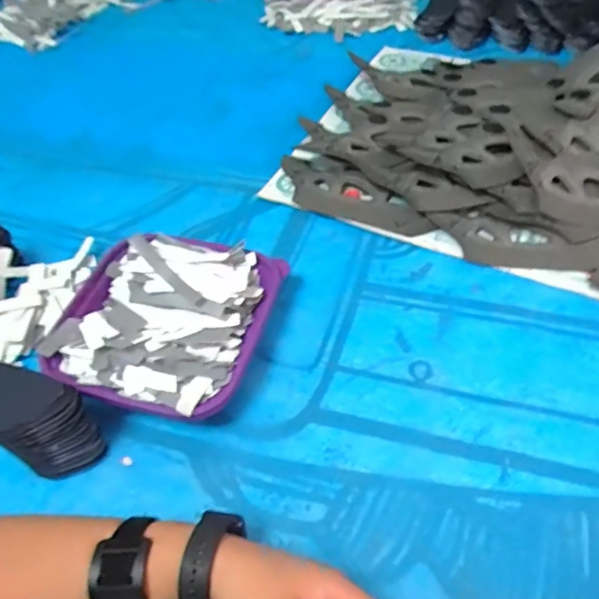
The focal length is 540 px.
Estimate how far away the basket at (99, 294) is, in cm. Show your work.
Opposite edges: (196, 239), (121, 407)
Actual size ≈ 16.8 cm
Apparent size = √((196 − 121)² + (407 − 239)²) = 184 px
Depth = focal length × actual size ÷ apparent size = 540 × 16.8 ÷ 184 = 49.3 cm
